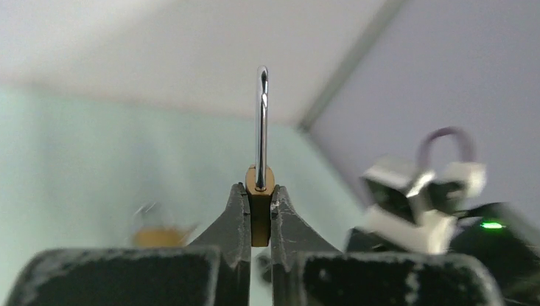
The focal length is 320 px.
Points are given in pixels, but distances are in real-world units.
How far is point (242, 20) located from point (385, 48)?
43.4 centimetres

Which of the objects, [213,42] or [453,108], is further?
[453,108]

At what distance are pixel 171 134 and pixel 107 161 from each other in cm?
16.5

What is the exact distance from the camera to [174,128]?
27.21 inches

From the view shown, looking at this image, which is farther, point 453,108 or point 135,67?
point 453,108

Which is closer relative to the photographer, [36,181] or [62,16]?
[36,181]

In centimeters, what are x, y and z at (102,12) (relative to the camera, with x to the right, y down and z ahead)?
(-29.3, -24.5, 54.8)

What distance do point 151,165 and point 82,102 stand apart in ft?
0.629

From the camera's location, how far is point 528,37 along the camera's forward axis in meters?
0.663

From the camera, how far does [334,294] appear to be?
0.104ft

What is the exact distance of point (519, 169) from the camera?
0.666m

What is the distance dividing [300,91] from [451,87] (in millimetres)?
401

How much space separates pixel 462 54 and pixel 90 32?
0.802 m

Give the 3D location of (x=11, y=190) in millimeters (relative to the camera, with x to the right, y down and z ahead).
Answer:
(-340, 49, 411)

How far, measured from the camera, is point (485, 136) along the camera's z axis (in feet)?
2.336

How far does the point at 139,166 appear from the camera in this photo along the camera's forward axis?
558mm

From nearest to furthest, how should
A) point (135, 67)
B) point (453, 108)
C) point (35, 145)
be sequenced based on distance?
point (35, 145)
point (135, 67)
point (453, 108)

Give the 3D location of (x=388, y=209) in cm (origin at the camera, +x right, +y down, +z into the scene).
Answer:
(8.5, 4.1, 22.7)

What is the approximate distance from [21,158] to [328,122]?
801 millimetres

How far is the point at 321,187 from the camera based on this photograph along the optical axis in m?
0.823

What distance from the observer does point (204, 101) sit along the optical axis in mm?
802

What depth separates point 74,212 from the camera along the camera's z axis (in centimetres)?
43.1

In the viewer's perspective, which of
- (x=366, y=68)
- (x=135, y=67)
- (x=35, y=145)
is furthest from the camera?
(x=366, y=68)
